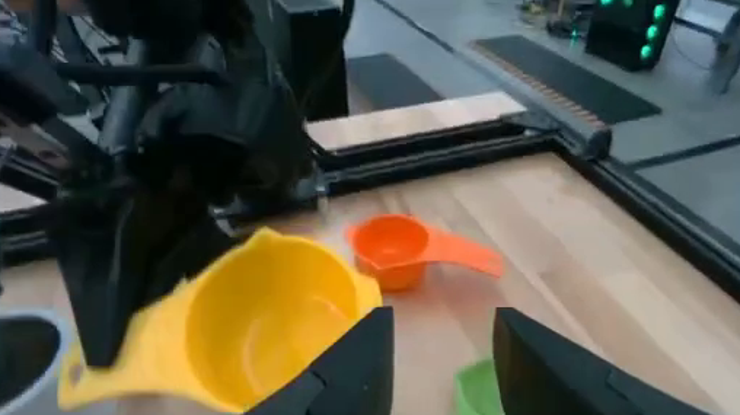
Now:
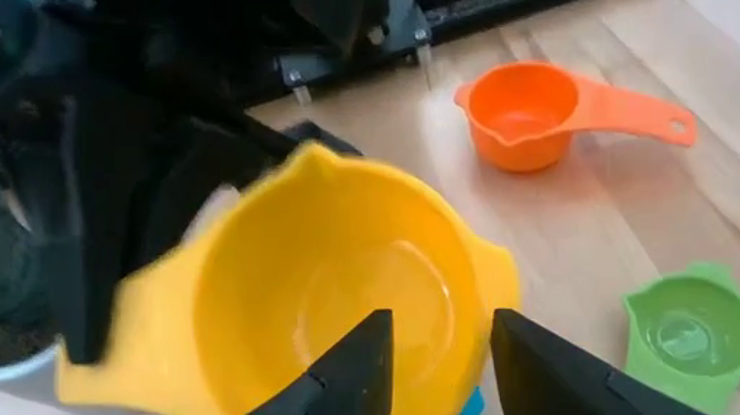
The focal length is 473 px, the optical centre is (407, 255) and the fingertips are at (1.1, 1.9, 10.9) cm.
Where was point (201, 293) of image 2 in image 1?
[192, 318]
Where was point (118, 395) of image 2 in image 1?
[126, 391]
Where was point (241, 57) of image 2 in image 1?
[219, 190]
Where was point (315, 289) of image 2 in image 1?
[259, 333]
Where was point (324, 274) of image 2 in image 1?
[266, 321]
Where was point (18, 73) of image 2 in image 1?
[106, 186]
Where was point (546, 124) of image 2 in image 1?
[407, 256]
